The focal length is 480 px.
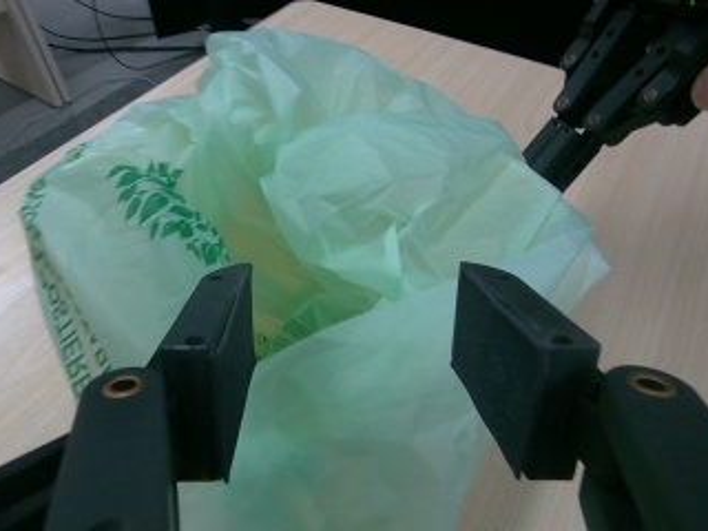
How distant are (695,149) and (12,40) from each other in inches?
70.15

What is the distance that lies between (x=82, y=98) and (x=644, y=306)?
1780mm

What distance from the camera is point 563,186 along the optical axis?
0.245 meters

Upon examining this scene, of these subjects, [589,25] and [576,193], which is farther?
[576,193]

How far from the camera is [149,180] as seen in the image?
0.517 ft

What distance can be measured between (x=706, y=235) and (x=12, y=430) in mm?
495

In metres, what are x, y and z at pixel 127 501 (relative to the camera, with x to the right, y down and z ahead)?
(-0.023, 0.024, 0.046)

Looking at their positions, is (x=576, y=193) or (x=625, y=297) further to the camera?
(x=576, y=193)

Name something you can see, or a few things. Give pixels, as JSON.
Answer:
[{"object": "bag", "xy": [346, 189]}]

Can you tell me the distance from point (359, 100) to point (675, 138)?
388mm

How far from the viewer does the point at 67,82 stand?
1629mm

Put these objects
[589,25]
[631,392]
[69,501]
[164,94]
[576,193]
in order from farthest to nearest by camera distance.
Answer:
[164,94] > [576,193] > [589,25] > [631,392] > [69,501]

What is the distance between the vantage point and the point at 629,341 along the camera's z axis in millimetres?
321

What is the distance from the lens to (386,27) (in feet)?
1.916

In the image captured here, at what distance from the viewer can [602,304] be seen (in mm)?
339

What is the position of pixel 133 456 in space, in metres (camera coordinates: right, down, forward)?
(-0.025, 0.021, 0.052)

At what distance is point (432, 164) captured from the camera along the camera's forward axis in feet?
0.608

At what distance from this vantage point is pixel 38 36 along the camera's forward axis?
1.394m
